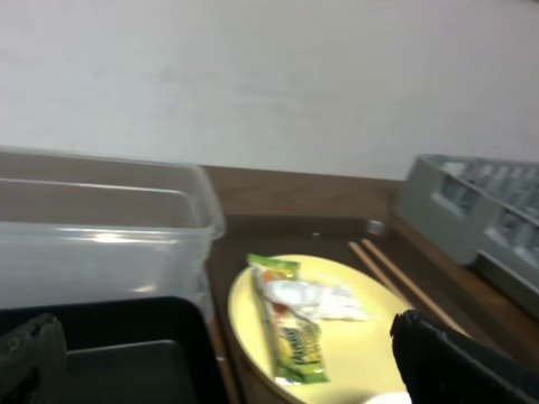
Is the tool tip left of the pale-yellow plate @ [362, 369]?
Yes.
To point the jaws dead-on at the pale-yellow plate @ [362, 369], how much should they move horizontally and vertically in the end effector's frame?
It's 0.114 m to the right and 0.187 m down.
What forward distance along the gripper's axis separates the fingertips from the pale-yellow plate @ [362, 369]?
The pale-yellow plate @ [362, 369]: 0.140 m.
